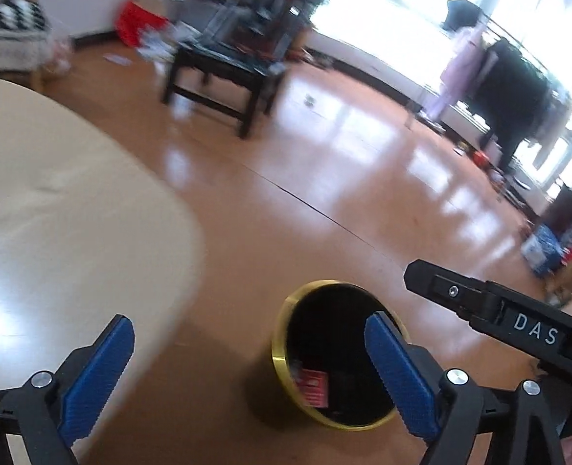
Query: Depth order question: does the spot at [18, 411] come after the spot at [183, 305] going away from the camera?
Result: No.
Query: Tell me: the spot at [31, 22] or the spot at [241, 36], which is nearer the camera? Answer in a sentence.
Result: The spot at [31, 22] is closer.
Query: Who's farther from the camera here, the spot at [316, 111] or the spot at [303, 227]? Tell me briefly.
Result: The spot at [316, 111].
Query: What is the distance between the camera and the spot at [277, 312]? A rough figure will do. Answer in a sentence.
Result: That's 0.72 metres.
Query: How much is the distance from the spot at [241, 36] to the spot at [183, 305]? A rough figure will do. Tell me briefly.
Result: About 1.46 metres.
